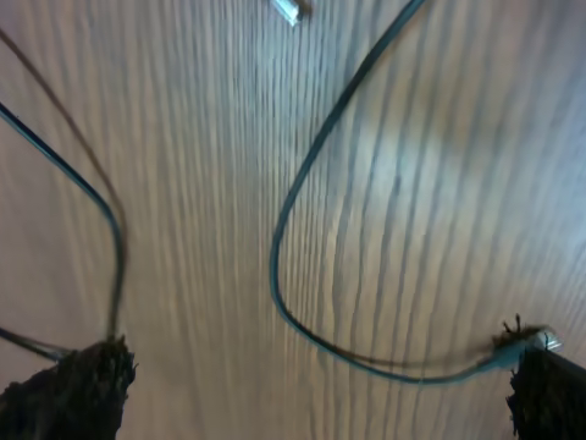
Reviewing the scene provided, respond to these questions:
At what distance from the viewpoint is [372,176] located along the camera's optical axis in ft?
0.596

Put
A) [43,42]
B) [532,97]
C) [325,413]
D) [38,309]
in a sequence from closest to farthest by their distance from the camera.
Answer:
[532,97]
[43,42]
[325,413]
[38,309]

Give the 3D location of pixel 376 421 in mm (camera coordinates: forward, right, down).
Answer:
(255, 55, 132)

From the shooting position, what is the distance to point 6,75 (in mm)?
216

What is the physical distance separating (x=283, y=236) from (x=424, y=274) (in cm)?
7.5

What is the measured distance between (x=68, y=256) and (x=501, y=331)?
0.263 metres

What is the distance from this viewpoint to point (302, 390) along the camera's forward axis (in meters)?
0.261

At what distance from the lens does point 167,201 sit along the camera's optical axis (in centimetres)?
22.2

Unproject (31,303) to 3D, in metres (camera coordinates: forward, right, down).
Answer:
(0.300, -0.188, 0.060)

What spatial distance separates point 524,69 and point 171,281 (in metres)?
0.216

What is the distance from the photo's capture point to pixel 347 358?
0.236m

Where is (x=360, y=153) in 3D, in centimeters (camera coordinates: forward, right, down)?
(17.9, 3.1, -3.0)

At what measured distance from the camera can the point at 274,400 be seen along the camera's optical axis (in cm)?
27.4

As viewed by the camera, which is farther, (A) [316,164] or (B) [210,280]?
(B) [210,280]

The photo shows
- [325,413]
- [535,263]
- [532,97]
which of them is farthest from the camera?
[325,413]

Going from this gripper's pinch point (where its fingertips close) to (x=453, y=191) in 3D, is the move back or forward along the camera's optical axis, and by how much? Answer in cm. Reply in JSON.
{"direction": "forward", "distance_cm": 7.9}

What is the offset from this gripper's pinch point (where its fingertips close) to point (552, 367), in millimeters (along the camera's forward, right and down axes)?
(-18, 46, -4)

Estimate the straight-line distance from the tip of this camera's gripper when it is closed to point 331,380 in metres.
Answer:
0.170

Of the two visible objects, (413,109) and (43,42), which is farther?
(43,42)

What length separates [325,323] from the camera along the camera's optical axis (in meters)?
0.230

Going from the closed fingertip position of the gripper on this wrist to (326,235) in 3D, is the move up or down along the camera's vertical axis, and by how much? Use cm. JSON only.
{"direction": "up", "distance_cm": 2.7}

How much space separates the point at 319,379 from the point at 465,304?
0.107m

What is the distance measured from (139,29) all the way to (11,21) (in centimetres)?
6.9

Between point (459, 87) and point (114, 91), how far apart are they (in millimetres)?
162

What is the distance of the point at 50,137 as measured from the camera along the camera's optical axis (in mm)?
226

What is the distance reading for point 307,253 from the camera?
21.2 centimetres

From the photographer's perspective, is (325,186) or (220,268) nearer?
(325,186)
